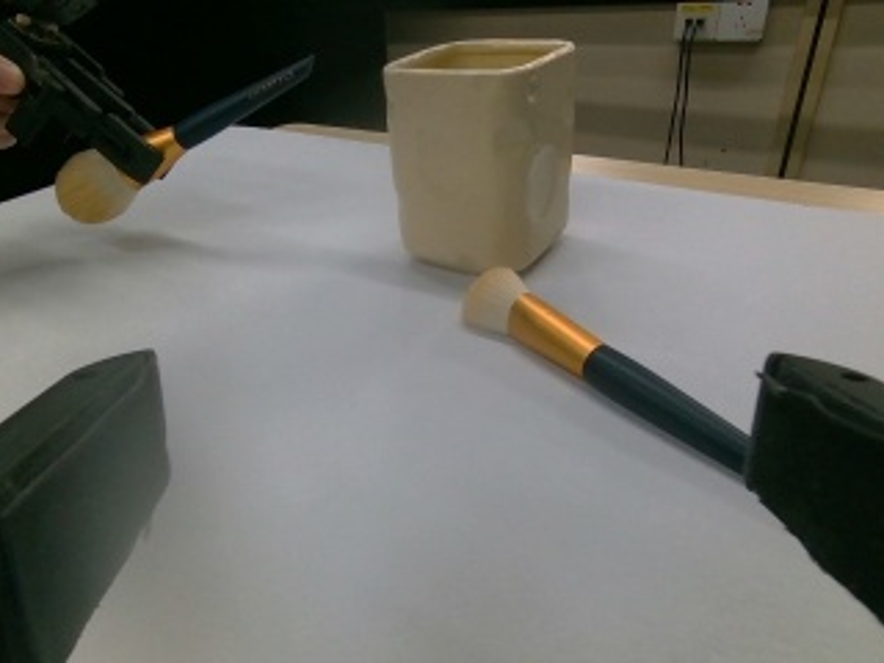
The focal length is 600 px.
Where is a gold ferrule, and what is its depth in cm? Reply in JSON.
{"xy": [540, 327], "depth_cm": 26.1}
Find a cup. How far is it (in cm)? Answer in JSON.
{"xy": [479, 92], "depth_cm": 27.2}
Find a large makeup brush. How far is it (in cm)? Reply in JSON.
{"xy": [98, 191], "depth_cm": 37.8}
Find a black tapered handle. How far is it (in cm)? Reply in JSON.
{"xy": [617, 377], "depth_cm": 23.1}
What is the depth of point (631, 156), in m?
1.491
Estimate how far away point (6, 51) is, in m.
0.331
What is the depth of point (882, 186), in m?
1.239
